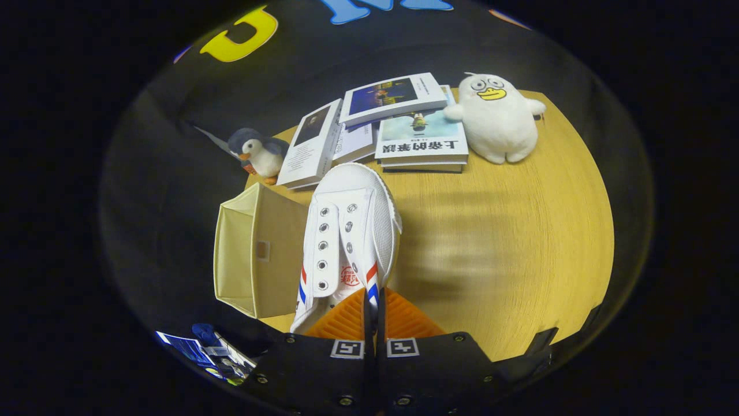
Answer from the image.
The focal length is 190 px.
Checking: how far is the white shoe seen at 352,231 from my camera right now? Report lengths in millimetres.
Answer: 141 millimetres
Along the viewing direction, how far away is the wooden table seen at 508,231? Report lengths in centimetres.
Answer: 26.9 centimetres
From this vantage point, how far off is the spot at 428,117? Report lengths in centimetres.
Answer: 31.2 centimetres
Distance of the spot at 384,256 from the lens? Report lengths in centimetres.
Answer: 13.5 centimetres
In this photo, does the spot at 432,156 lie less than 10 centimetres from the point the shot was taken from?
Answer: no
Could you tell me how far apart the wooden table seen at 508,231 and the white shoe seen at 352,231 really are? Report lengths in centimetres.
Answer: 27.6 centimetres
